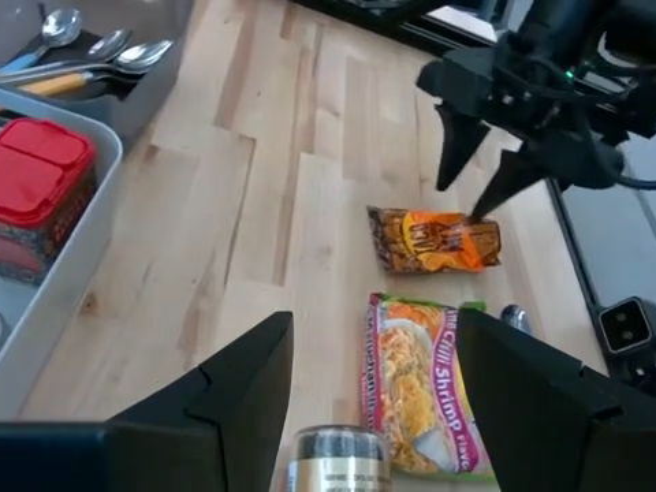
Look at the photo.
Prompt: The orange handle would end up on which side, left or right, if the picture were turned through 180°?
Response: right

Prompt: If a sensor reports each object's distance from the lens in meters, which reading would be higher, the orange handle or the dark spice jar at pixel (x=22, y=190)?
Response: the orange handle

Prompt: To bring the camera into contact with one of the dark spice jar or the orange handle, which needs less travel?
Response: the dark spice jar

